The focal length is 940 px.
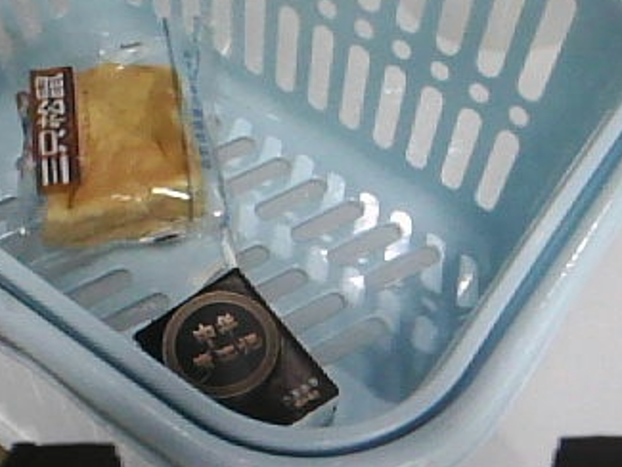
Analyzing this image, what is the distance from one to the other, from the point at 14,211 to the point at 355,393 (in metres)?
0.18

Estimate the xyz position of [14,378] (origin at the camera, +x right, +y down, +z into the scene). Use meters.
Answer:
(-0.131, 0.064, 0.416)

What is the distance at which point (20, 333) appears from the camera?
229 millimetres

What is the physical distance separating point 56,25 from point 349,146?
16.2 centimetres

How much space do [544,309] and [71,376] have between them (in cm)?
11.7

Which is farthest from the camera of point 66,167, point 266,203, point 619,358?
point 266,203

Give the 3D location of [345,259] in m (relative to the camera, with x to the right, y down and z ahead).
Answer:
(0.016, 0.012, 0.443)

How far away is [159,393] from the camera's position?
8.83 inches

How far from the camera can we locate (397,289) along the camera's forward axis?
17.14 inches

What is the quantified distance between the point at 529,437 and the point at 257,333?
128 millimetres

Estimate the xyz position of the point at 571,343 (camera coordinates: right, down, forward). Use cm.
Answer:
(12.0, 5.1, 43.3)

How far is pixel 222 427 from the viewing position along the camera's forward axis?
8.56 inches

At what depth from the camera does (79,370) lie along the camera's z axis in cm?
22.5

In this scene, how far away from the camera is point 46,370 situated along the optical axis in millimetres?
231

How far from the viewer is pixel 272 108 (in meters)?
0.48

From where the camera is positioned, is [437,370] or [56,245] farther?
[56,245]

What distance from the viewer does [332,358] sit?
41.6 centimetres

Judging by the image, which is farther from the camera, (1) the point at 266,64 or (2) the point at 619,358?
(1) the point at 266,64

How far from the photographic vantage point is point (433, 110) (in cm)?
40.9

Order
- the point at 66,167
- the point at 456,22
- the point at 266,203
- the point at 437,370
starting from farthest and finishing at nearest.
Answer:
the point at 266,203 → the point at 66,167 → the point at 456,22 → the point at 437,370

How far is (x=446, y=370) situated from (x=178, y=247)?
0.785 ft

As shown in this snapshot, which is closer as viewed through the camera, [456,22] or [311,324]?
[456,22]

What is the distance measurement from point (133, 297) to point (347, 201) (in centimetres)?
11.3
